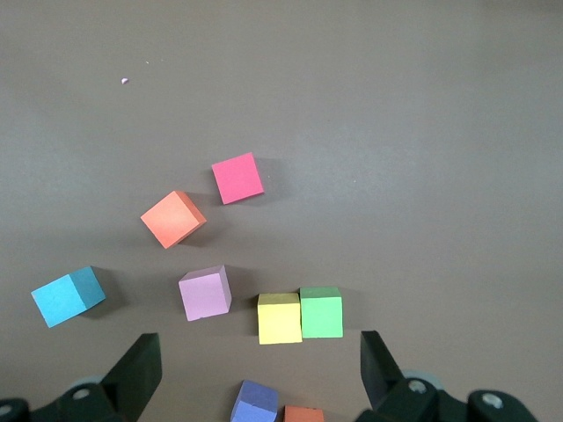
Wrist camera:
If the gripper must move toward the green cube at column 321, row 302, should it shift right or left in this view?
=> Right.
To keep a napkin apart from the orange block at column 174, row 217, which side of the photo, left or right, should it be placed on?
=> Right.
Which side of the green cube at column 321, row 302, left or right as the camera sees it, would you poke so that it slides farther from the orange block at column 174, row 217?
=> Left.
